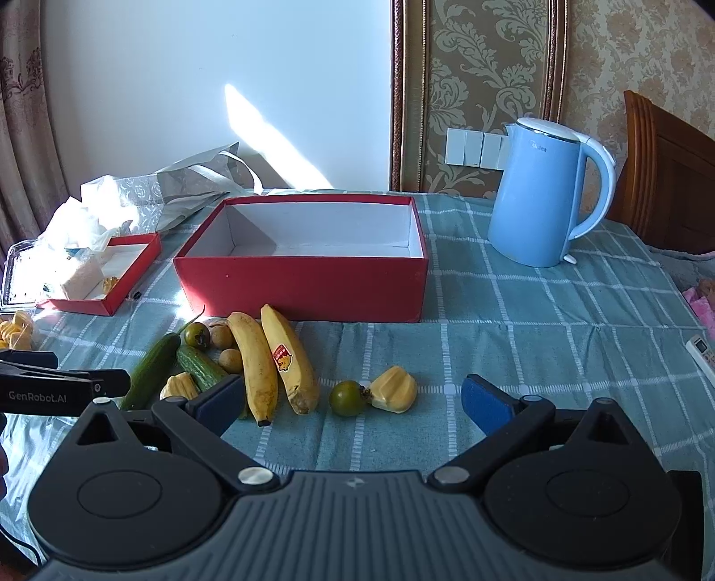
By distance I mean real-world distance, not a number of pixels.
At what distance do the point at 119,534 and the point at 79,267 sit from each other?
24.00 inches

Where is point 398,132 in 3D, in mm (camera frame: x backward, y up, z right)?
(-693, 377, 100)

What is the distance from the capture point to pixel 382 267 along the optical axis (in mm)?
363

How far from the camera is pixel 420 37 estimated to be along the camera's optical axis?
0.547m

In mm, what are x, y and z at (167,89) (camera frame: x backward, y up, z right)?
(-721, 609, -546)

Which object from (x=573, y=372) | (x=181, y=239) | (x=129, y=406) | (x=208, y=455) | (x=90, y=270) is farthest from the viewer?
(x=181, y=239)

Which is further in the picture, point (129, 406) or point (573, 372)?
point (573, 372)

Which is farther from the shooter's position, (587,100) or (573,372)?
(587,100)

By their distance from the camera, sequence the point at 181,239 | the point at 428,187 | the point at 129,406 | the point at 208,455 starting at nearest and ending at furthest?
1. the point at 208,455
2. the point at 129,406
3. the point at 181,239
4. the point at 428,187

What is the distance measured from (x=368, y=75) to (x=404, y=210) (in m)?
0.449

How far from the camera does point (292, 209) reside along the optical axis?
51.1 centimetres

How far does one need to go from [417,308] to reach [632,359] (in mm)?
327

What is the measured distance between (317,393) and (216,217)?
0.330 m

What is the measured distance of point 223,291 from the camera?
39.2 cm

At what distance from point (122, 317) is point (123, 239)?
0.226m

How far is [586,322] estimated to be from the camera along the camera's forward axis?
0.401 m

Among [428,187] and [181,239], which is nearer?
[181,239]

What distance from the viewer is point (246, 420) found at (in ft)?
1.015

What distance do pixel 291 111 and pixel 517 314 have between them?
731 millimetres

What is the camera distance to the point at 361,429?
1.006 ft

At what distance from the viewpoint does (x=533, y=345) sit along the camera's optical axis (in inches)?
14.86

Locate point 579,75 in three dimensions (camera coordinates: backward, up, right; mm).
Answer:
(-560, 565, 572)

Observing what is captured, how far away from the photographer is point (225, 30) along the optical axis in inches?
24.22
